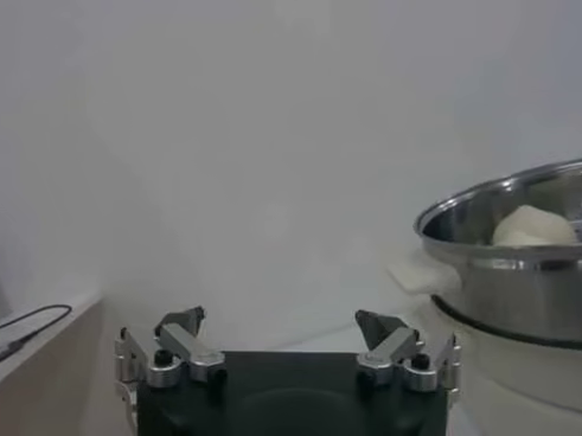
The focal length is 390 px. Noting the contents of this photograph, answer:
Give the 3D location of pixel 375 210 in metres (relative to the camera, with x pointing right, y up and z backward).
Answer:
(0.143, 0.013, -0.680)

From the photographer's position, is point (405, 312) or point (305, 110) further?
point (405, 312)

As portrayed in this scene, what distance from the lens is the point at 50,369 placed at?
28.60 inches

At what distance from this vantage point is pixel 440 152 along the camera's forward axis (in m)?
0.66

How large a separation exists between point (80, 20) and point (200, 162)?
32.0 centimetres

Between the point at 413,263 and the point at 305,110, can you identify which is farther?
the point at 305,110

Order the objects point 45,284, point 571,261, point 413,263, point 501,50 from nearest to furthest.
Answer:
point 571,261, point 413,263, point 501,50, point 45,284

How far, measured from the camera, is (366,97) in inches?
25.77

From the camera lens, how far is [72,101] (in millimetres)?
662

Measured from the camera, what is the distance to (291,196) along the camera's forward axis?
67.9cm

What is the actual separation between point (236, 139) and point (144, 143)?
0.540 ft

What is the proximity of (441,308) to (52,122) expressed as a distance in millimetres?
687

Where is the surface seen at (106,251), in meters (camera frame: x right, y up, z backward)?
(-0.340, -0.062, -0.695)

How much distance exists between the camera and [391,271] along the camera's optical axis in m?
0.38

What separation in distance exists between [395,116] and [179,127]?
0.37m

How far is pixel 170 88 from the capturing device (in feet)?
2.16

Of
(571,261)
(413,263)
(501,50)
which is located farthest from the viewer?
(501,50)

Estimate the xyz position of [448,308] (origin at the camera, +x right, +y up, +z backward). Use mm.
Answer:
(145, -84, -368)

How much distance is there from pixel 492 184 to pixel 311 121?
0.30 meters

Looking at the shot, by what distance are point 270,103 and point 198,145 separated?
0.470 ft

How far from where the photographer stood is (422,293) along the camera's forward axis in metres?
0.34

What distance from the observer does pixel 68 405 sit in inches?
29.08

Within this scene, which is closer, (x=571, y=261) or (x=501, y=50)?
(x=571, y=261)
